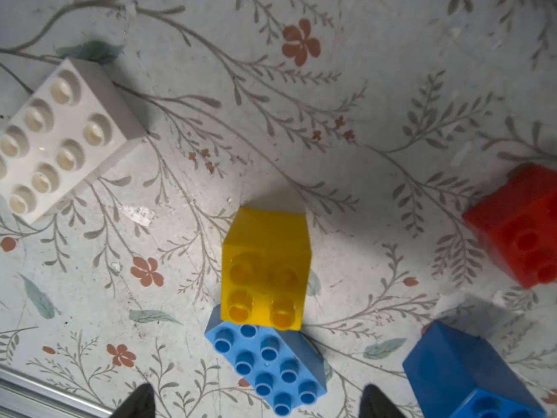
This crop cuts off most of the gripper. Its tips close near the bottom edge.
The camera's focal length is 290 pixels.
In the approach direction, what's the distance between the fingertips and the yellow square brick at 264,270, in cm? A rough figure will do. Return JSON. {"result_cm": 2}
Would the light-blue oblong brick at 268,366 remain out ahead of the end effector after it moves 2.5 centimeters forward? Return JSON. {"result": true}
